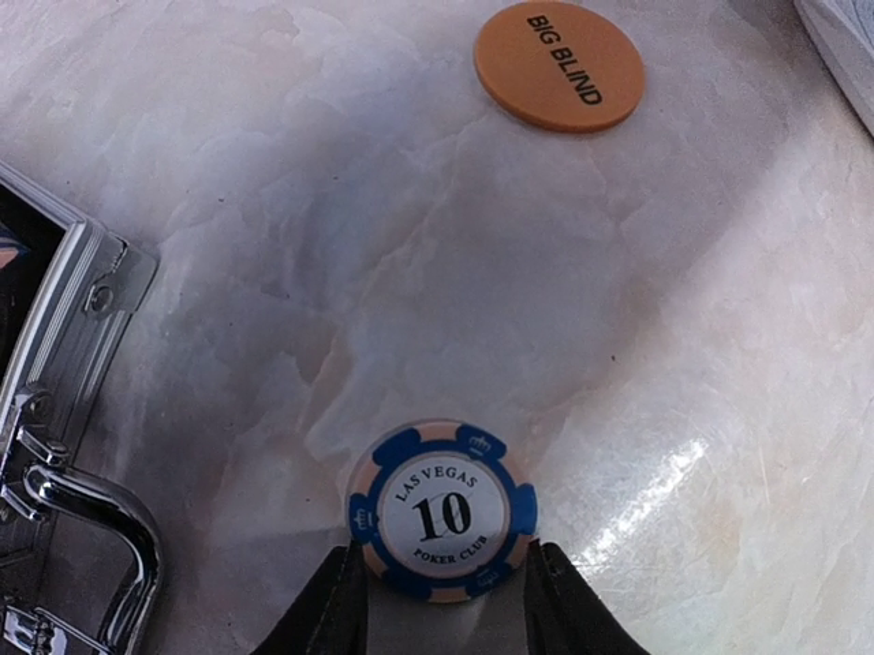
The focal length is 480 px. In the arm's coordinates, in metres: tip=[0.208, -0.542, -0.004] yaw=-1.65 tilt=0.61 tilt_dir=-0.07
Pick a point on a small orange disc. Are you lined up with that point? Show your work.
Small orange disc: at (556, 64)
Spot straight below the gripper: (444, 566)
Gap right in the picture ≈ 0.032 m
Gap up in the picture ≈ 0.122 m
Picture right, in the arm's axes = (cos(yaw), sin(yaw)) = (cos(-1.65), sin(-1.65)) = (-0.079, -0.997)
Picture up, in the arm's axes = (-sin(yaw), cos(yaw)) = (0.997, -0.079)
Move = gap right × picture right + gap up × picture up = 0.032 × (-0.079, -0.997) + 0.122 × (0.997, -0.079) = (0.119, -0.042) m
New position = tip + move = (0.208, -0.542) + (0.119, -0.042) = (0.327, -0.584) m
Distance to move = √(0.119² + (-0.042)²) = 0.126 m
Lined up (within 0.02 m)? 0.126 ≥ 0.02, so no
